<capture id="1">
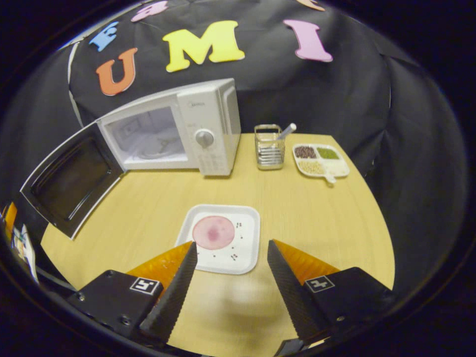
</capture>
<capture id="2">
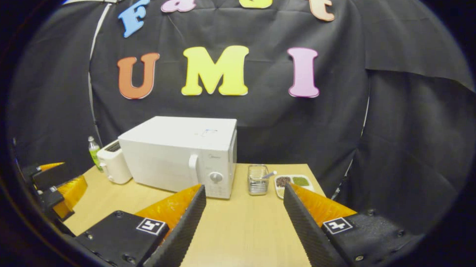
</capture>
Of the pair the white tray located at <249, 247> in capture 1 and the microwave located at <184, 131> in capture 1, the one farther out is the microwave.
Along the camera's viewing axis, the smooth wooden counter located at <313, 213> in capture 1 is 303mm out.
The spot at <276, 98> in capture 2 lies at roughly 802mm from the camera.
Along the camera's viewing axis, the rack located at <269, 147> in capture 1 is 422mm out.
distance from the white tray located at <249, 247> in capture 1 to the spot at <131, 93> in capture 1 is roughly 906mm
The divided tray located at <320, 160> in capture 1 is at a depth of 421mm.
